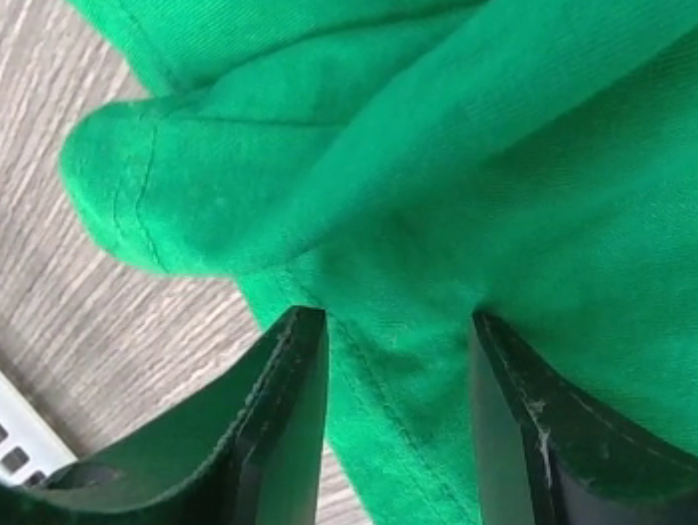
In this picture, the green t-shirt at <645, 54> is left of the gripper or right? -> right
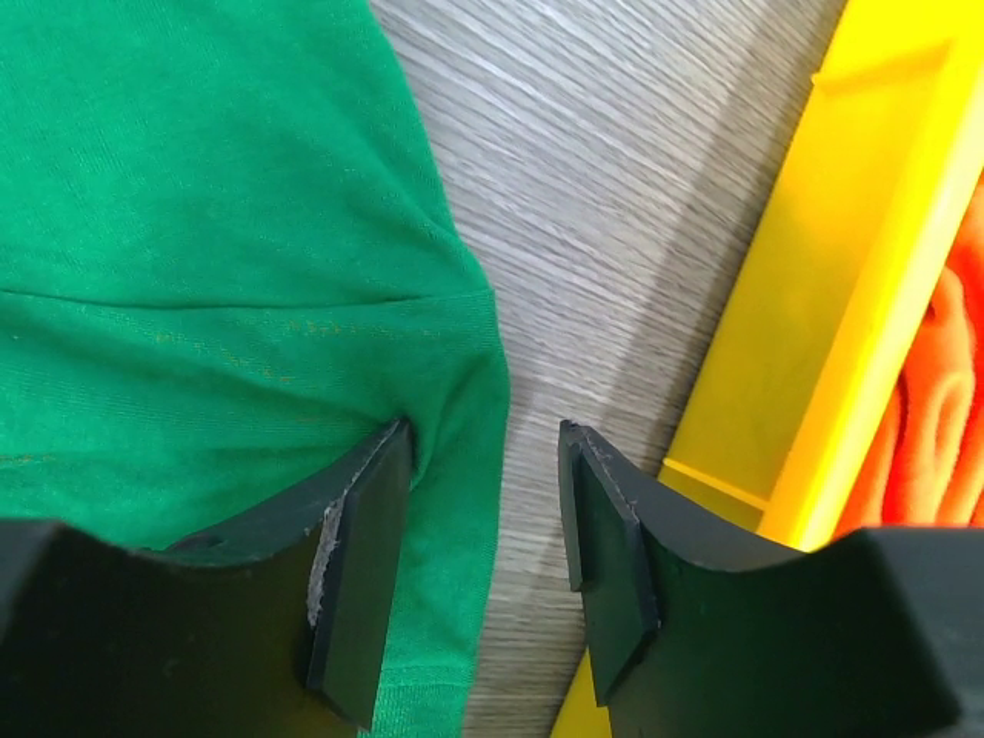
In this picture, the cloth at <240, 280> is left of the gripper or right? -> left
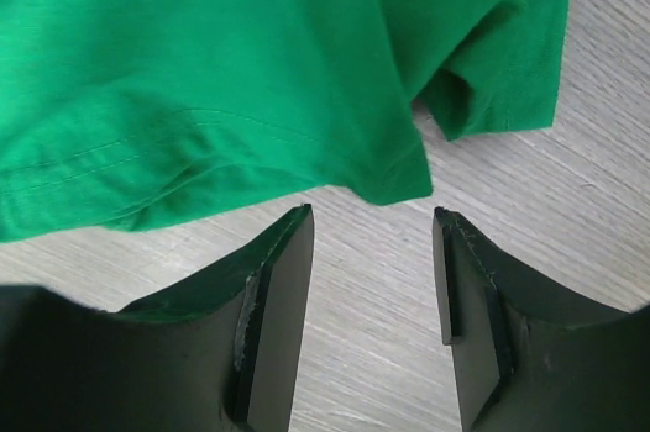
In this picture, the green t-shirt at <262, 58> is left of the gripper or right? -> left
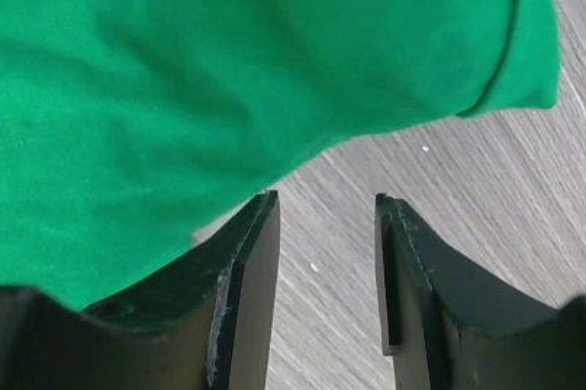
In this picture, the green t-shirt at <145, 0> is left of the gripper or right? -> left
